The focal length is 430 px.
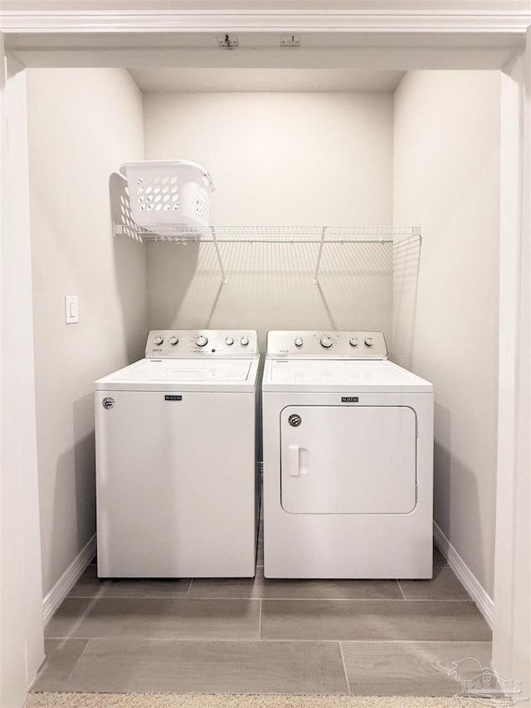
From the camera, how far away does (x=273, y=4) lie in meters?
1.07

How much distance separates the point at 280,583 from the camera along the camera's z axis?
1.74 m

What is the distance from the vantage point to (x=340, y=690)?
124cm

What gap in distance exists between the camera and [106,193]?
2105mm

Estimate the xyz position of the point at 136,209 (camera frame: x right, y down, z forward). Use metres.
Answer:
(-0.63, -0.71, 2.12)

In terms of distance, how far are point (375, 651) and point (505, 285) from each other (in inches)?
47.5

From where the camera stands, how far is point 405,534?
172 centimetres

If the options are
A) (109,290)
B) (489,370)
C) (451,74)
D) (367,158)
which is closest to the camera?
(489,370)

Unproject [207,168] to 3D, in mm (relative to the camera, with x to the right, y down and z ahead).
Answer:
(-352, -1135, 2641)

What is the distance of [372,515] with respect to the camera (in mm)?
1723

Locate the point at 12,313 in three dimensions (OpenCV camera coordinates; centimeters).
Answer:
(-69, -11, 118)

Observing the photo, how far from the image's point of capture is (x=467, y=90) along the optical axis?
1.69m

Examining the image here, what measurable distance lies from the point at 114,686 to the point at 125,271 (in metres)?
1.82

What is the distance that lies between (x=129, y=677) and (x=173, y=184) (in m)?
1.95

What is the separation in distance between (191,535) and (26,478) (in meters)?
0.73

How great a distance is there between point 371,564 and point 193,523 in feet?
2.40

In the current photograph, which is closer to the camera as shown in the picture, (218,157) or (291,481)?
(291,481)

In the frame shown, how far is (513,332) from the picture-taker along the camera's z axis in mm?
1176

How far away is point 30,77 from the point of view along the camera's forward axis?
1.50 metres

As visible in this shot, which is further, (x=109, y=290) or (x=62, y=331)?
(x=109, y=290)

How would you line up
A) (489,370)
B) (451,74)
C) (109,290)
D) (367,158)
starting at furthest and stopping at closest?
1. (367,158)
2. (109,290)
3. (451,74)
4. (489,370)

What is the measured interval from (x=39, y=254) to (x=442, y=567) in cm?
202

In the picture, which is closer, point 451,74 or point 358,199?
point 451,74
